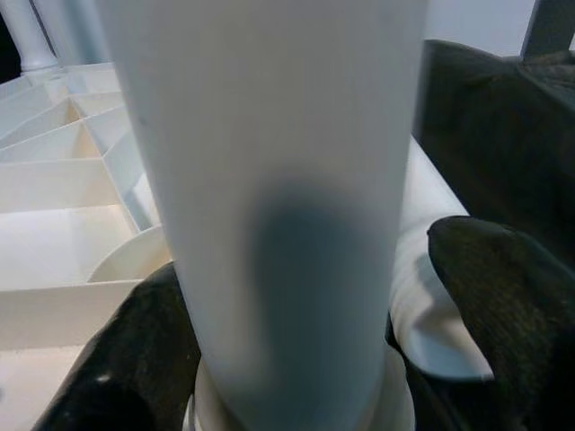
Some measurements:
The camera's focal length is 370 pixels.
More than 9 centimetres between the camera and the spot at column 216, row 294? True or false? false
Which one is closer to the lens, the spot at column 423, row 303 or the spot at column 497, row 250, in this image? spot at column 497, row 250
If you measured straight from the spot at column 440, row 259 to the spot at column 423, row 303 with a ruler, what would you get? I need it in cm. 2
Camera distance of the spot at column 395, row 373? I need it in cm. 8
Range to the spot at column 430, row 285? I need it in cm. 10
Would you say the spot at column 440, row 259 or the spot at column 222, row 225 is farther from the camera? spot at column 440, row 259
Based on this photo, what's the distance between the spot at column 216, row 294 and the spot at column 497, row 250? I need it in cm. 5
